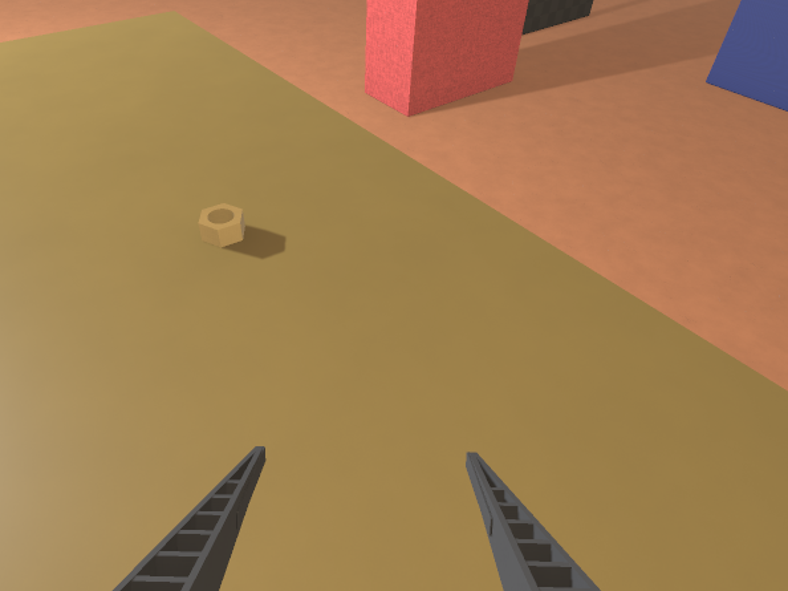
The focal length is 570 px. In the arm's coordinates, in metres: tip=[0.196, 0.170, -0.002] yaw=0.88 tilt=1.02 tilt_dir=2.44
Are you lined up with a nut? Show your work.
Nut: pixel (222, 231)
Spot straight below the gripper: (361, 541)
Error right in the image ≈ -0.090 m
Error up in the image ≈ 0.186 m
Image right, in the arm's axes = (cos(yaw), sin(yaw)) = (cos(0.88), sin(0.88)) = (0.637, 0.771)
Image up, in the arm's axes = (-sin(yaw), cos(yaw)) = (-0.771, 0.637)
Move = error right × image right + error up × image up = -0.090 × (0.637, 0.771) + 0.186 × (-0.771, 0.637) = (-0.201, 0.049) m
New position = tip + move = (0.196, 0.170) + (-0.201, 0.049) = (-0.005, 0.219) m
Distance to move = √((-0.201)² + 0.049²) = 0.207 m
Lined up (within 0.02 m)? 0.207 ≥ 0.02, so no
